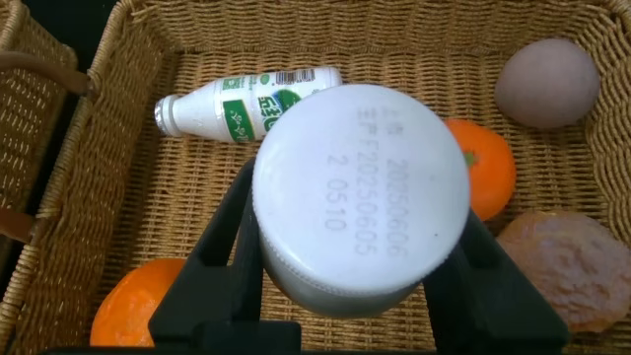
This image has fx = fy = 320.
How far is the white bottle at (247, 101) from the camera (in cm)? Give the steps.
Real size ≈ 5.0 cm
Opposite edges: (245, 75), (252, 140)
Size in the image = √((252 − 245)² + (140 − 75)²) = 65 px
Depth = focal length × real size / size in the image = 320 × 5.0 / 65 = 24.6 cm
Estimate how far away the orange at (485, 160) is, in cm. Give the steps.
Real size ≈ 6.0 cm
Opposite edges: (474, 124), (501, 210)
Size in the image = √((501 − 474)² + (210 − 124)²) = 90 px
Depth = focal length × real size / size in the image = 320 × 6.0 / 90 = 21.3 cm
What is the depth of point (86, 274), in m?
0.233
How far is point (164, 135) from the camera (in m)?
0.293
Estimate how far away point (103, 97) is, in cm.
24.4
